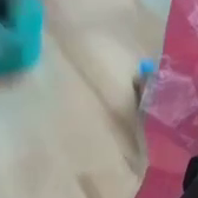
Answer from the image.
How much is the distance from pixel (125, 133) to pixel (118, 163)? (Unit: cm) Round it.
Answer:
about 4 cm
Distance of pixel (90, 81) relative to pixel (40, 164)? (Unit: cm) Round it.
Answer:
about 12 cm
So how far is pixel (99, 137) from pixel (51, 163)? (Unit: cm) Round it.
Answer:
about 5 cm
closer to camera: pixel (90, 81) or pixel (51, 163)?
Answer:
pixel (51, 163)
